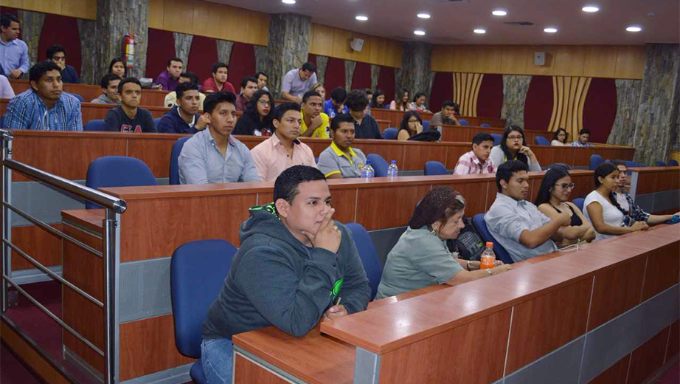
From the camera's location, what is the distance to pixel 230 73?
13.3m

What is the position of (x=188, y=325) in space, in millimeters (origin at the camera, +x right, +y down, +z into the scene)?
(-580, 510, 2305)

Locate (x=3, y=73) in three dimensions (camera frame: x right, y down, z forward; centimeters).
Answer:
(-427, -150, 763)

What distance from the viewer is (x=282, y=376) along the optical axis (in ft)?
5.63

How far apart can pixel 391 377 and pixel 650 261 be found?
7.57 ft

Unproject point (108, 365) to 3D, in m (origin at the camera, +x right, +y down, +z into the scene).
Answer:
(-0.98, 0.73, 2.54)

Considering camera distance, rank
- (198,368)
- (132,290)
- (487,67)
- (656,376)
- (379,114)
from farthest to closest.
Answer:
1. (487,67)
2. (379,114)
3. (656,376)
4. (132,290)
5. (198,368)

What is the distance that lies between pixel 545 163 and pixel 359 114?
383 cm

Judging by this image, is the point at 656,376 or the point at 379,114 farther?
the point at 379,114

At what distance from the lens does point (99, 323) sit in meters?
2.74

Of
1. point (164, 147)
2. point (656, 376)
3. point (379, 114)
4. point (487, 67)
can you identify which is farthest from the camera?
point (487, 67)

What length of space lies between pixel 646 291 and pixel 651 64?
11.1 meters

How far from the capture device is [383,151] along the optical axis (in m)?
6.67

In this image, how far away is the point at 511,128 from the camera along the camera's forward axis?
21.0 feet

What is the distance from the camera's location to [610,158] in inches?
456

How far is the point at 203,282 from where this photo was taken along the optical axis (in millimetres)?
2369

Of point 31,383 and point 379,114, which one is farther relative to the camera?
point 379,114

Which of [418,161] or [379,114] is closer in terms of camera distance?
[418,161]

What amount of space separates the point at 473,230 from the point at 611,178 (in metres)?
1.87

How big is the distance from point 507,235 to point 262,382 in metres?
2.57

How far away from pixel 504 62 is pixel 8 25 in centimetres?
1178

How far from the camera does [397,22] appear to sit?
13047mm

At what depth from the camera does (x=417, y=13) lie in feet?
37.9
